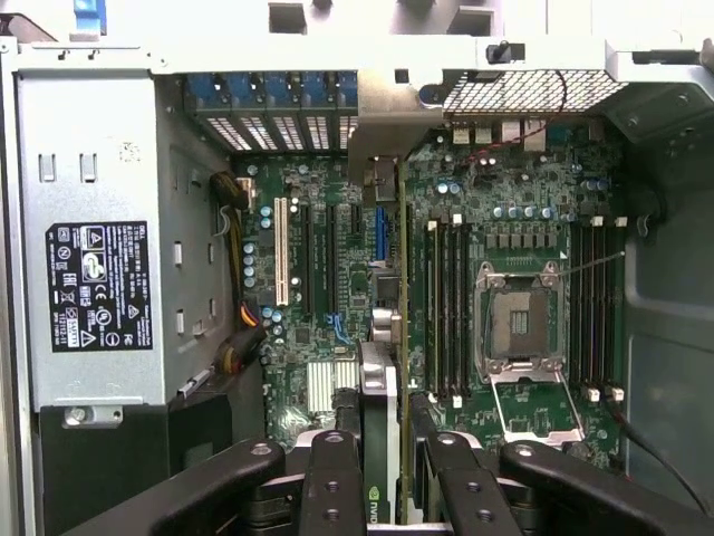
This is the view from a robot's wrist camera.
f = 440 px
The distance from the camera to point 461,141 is 351mm.
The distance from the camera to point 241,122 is 276mm.
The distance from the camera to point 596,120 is 340mm.
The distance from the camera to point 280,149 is 348mm.
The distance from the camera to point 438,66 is 214mm.
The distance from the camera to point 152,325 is 221mm.
